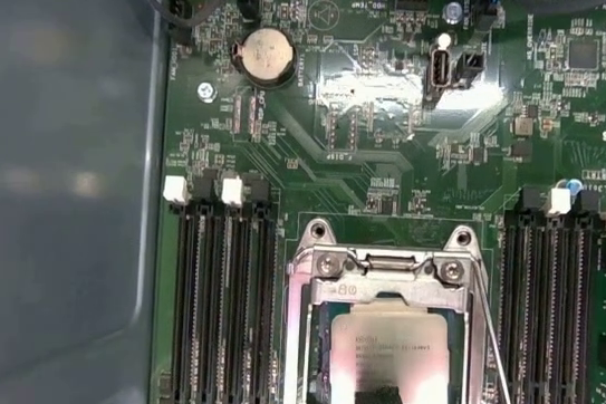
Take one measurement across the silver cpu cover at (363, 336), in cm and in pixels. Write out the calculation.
Physical size ~ 7.5 cm
Endpoints: (287, 334), (484, 341)
Apparent size = sqrt((484 - 287)**2 + (341 - 334)**2) = 197 px
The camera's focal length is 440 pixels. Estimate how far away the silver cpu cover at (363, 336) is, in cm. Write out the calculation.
Distance = focal length * physical size / apparent size = 440 * 7.5 / 197 = 16.8 cm
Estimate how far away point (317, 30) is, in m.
0.17
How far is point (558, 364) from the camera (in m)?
0.17
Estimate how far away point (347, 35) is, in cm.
17.3
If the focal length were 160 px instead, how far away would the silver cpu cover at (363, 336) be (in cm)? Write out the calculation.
Distance = focal length * physical size / apparent size = 160 * 7.5 / 197 = 6.1 cm
